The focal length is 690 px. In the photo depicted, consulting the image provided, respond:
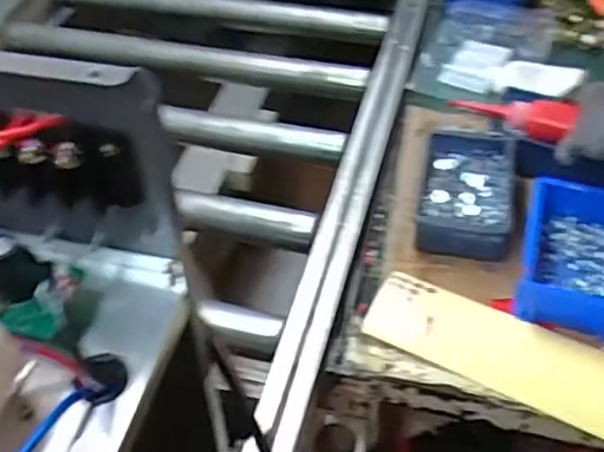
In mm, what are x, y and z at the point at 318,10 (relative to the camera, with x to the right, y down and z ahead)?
(27, -350, 1124)

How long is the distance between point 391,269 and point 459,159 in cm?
15.1

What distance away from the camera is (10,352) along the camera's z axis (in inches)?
12.27

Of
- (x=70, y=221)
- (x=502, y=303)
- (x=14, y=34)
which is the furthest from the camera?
(x=14, y=34)

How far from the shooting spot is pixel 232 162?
1.133 m

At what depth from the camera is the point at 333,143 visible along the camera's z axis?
89.6cm

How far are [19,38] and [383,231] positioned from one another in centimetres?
71.4

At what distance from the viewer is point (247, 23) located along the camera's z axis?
1.152m

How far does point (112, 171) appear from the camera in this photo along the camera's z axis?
0.347 meters

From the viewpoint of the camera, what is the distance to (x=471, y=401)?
0.604 m

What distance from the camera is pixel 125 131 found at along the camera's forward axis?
330mm

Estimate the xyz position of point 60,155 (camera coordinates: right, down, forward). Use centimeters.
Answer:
(-11.4, -3.4, 32.5)

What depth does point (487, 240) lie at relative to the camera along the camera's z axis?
2.211 ft

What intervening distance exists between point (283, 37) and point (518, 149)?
0.533 m

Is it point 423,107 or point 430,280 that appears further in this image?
point 423,107

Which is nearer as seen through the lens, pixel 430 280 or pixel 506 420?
pixel 506 420

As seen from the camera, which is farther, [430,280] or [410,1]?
[410,1]

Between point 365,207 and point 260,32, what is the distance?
51.5cm

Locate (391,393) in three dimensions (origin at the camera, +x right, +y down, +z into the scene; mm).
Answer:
(80, 150, 620)

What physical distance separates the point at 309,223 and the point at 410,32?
44.0 centimetres

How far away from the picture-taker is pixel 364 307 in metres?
0.664

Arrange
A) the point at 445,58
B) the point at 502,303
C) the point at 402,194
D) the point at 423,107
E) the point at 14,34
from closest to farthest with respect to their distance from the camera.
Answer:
1. the point at 502,303
2. the point at 402,194
3. the point at 423,107
4. the point at 445,58
5. the point at 14,34

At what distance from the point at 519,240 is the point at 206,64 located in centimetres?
55.8
